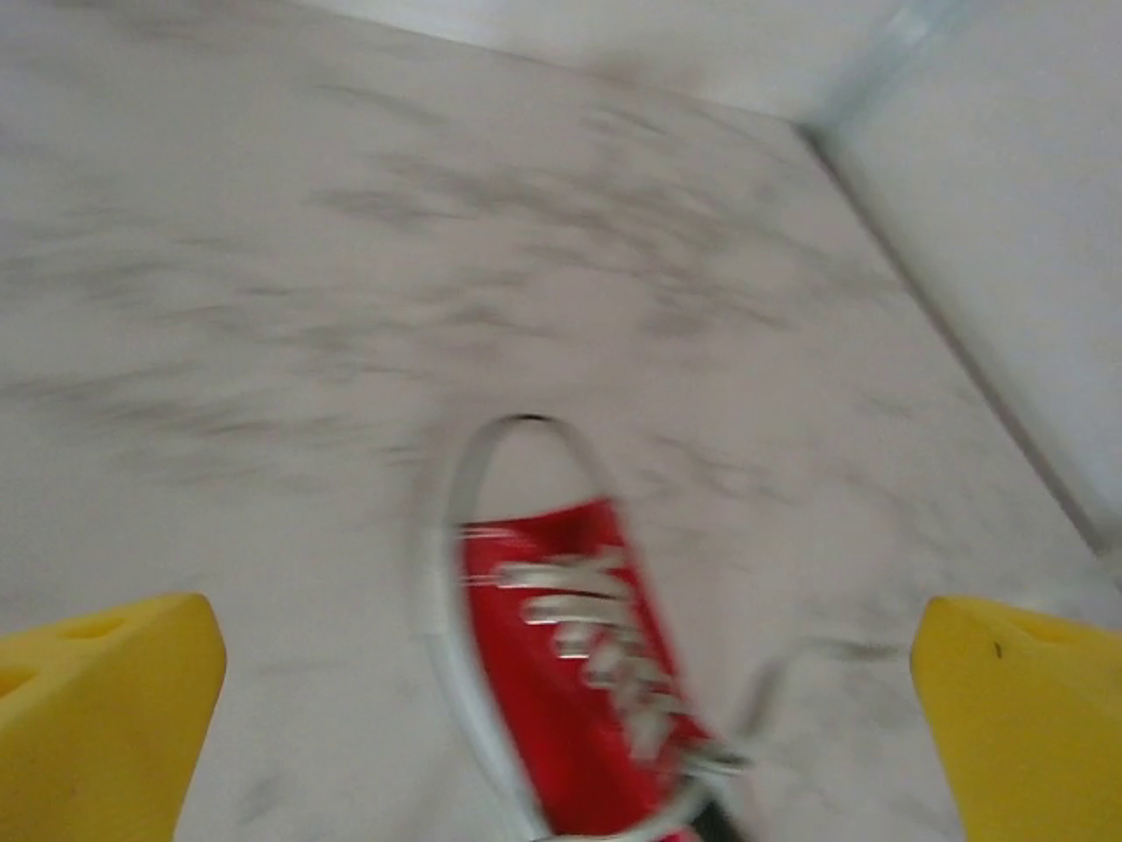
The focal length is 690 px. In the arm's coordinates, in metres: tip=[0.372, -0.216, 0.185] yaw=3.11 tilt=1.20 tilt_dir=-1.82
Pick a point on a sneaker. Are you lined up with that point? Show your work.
Sneaker: pixel (551, 648)
Going straight down, the gripper lands at: (305, 785)
Offset right in the image ≈ 0.069 m
Offset up in the image ≈ 0.045 m
Image right, in the arm's axes = (cos(yaw), sin(yaw)) = (cos(3.11), sin(3.11)) = (-1.000, 0.032)
Image up, in the arm's axes = (-sin(yaw), cos(yaw)) = (-0.032, -1.000)
Move = offset right · image right + offset up · image up = 0.069 · (-1.000, 0.032) + 0.045 · (-0.032, -1.000) = (-0.070, -0.043) m
New position = tip + move = (0.372, -0.216) + (-0.070, -0.043) = (0.302, -0.259) m
Length of the move = √((-0.070)² + (-0.043)²) = 0.082 m
Lined up (within 0.02 m)? 0.082 ≥ 0.02, so no
